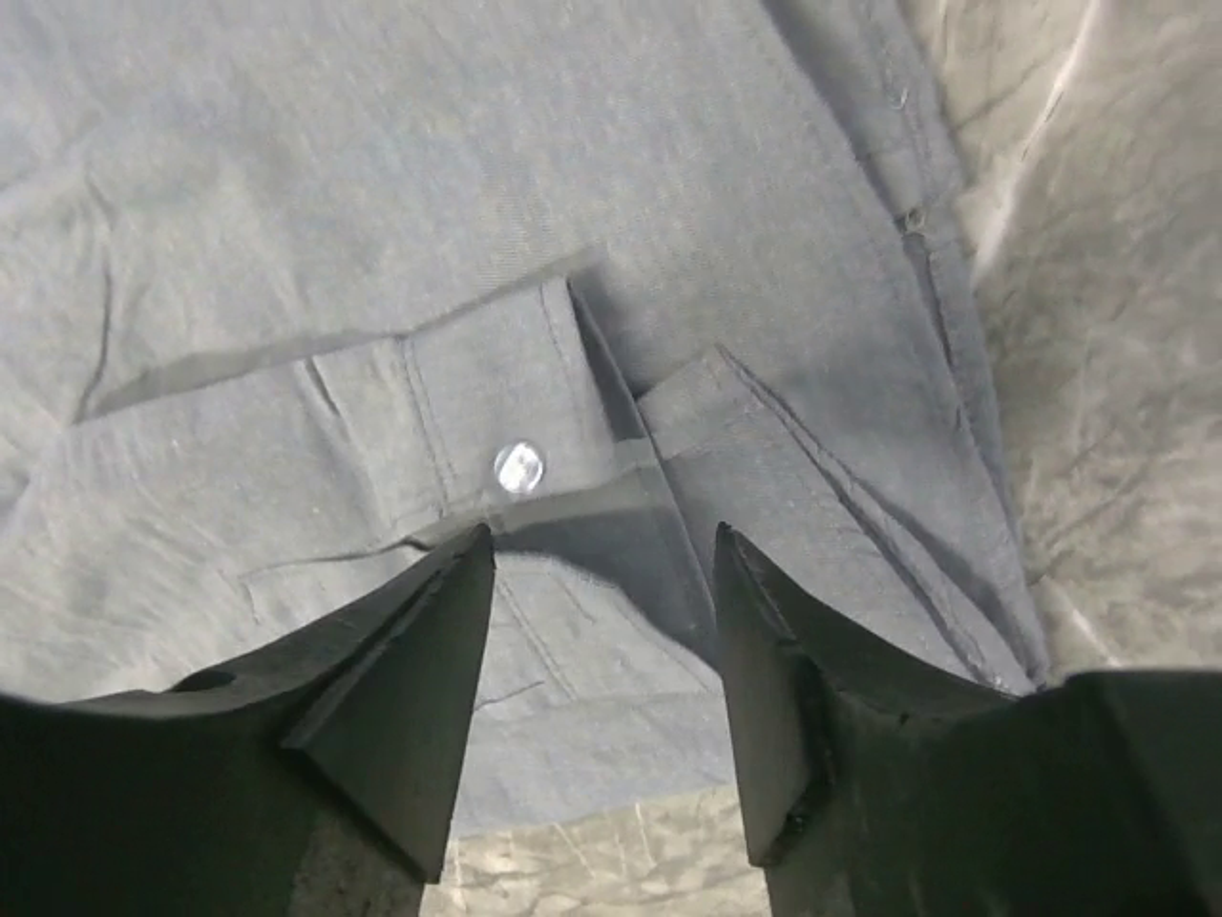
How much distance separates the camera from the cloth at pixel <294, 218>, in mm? 199 mm
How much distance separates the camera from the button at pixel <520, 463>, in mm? 200 mm
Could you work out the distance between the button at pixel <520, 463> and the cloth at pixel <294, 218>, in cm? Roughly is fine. 9 cm
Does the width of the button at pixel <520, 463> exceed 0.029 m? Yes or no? no
